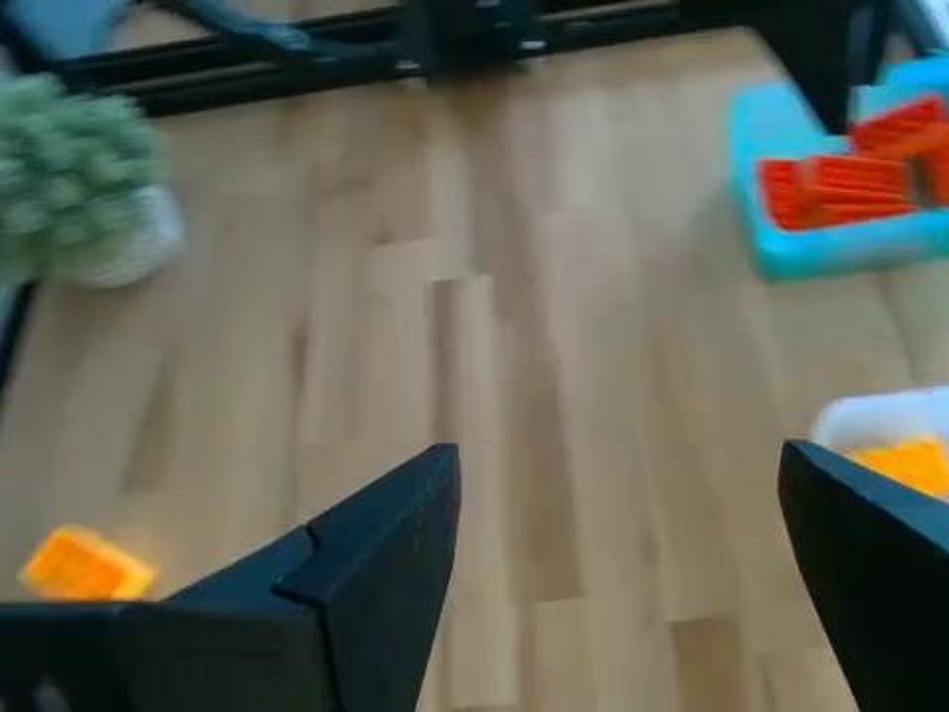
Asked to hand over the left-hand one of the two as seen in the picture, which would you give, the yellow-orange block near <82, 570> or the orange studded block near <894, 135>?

the yellow-orange block

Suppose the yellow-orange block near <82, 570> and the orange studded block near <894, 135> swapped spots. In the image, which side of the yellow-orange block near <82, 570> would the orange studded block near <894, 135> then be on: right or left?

left

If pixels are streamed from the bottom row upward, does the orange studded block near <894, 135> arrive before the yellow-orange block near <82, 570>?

no

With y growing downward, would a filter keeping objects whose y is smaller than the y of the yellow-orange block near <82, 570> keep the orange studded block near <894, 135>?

yes

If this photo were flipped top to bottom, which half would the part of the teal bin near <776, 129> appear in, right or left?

right

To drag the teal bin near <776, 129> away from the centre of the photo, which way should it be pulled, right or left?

right

